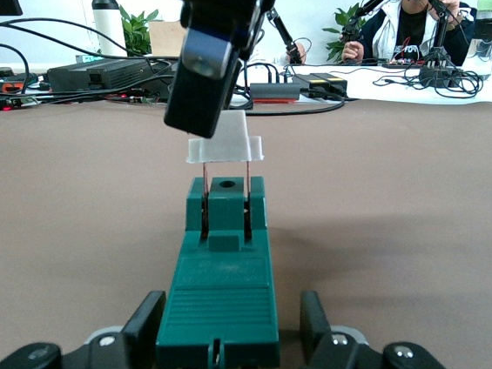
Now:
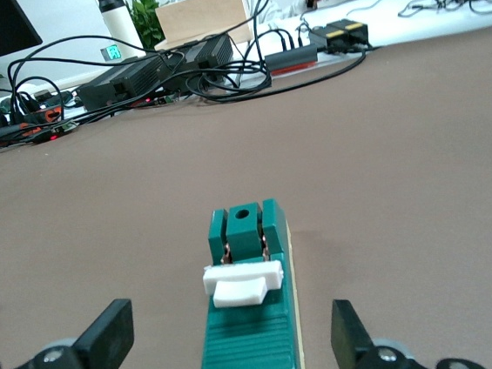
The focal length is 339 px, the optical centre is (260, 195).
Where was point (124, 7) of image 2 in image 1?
[118, 11]
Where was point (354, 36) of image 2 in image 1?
[335, 87]
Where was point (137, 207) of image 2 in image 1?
[94, 182]
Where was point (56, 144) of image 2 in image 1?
[8, 114]
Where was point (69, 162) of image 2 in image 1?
[20, 132]
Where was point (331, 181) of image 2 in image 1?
[309, 191]
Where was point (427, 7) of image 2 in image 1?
[397, 82]
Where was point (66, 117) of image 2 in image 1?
[28, 92]
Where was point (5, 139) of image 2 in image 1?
out of view
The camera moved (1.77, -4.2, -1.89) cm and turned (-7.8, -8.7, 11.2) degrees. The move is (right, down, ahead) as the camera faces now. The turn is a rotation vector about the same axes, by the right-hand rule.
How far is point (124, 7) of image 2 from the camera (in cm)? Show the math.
Same point in image 1: (118, 11)
Lens distortion: small
Without the rotation = (118, 11) rotated by (7.8, 8.7, -11.2) degrees = (129, -12)
Parallax in y = -12 − 7 = -19 px
Pixels from centre = -12 − 195 = -207 px
Depth = (focal length × move down − pixels from centre × move ahead) / parallax = (339 × (-4.2) − (-207) × (-1.89)) / (-19) = (-1423.8 − 391.23) / (-19) = -1815.03 / (-19) = 95.5 cm
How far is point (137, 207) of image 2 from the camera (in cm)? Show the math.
Same point in image 1: (94, 182)
Lens distortion: small
Without the rotation = (94, 182) rotated by (7.8, 8.7, -11.2) degrees = (149, 164)
Parallax in y = 164 − 207 = -43 px
Pixels from centre = 164 − 195 = -31 px
Depth = (focal length × move down − pixels from centre × move ahead) / parallax = (339 × (-4.2) − (-31) × (-1.89)) / (-43) = (-1423.8 − 58.59) / (-43) = -1482.39 / (-43) = 34.5 cm
